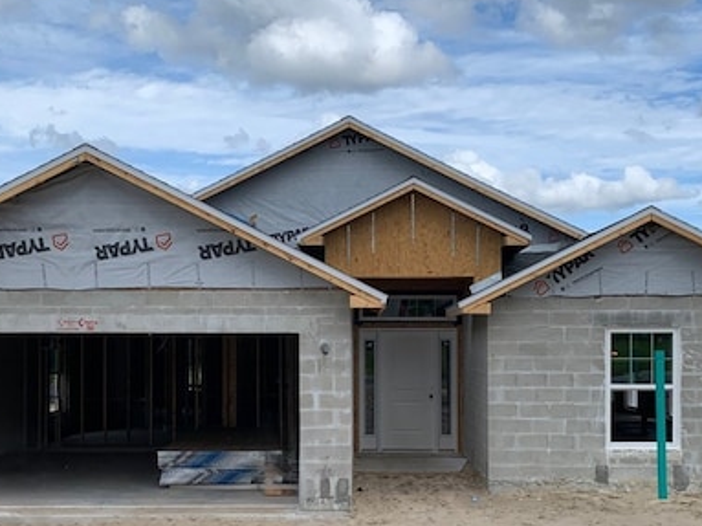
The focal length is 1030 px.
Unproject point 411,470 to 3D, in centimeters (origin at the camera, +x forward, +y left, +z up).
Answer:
(1648, -96, -329)

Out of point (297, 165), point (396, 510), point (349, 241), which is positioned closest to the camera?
point (396, 510)

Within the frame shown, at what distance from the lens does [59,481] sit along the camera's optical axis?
15434mm

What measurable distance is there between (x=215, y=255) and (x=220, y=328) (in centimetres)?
93

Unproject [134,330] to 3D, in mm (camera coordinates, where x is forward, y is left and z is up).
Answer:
(13018, 2719, -851)

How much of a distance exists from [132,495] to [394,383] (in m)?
5.57

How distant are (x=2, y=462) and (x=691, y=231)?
11.5 m

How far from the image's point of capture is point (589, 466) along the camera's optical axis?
1441 centimetres

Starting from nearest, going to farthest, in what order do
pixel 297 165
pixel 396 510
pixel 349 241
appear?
pixel 396 510
pixel 349 241
pixel 297 165

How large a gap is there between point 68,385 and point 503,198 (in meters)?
8.74

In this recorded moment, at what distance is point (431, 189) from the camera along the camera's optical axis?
636 inches

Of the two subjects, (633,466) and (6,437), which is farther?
(6,437)

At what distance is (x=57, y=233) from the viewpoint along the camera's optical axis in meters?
13.1

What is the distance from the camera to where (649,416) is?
14.5 m

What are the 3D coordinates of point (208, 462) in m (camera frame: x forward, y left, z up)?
(14.86, 2.05, -2.86)

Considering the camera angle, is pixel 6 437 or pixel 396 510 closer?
pixel 396 510

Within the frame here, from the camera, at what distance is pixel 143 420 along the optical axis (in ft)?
63.2

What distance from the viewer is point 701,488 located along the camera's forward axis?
47.4 ft

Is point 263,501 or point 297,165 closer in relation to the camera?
point 263,501

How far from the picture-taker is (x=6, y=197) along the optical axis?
12725 mm

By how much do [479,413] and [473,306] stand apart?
7.37 feet

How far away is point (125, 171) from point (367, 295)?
335cm

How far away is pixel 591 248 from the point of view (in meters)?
14.2
